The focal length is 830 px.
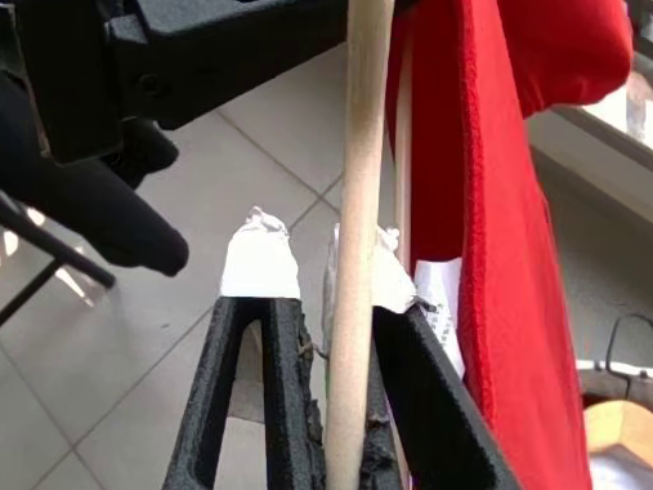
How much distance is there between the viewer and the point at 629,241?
1288mm

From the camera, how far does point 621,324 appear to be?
1.23 metres

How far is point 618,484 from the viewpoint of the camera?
82.4 centimetres

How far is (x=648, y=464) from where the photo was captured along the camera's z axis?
2.675ft

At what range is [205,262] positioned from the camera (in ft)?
5.07

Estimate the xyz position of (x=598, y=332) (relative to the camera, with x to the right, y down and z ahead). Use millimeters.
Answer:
(387, 127, 1244)

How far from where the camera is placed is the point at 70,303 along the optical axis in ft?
5.25

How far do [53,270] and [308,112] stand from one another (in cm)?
57.6

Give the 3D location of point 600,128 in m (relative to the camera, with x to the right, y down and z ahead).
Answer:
(0.344, -0.147, 1.107)

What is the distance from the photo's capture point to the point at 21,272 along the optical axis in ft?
5.47

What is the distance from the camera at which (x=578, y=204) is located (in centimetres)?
134.5

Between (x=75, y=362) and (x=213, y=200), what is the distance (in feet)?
1.34

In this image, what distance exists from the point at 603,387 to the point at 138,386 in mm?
851

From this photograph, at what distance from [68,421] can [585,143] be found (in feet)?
3.22

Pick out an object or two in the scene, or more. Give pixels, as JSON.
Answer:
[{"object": "white wire hanger", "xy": [362, 199]}]
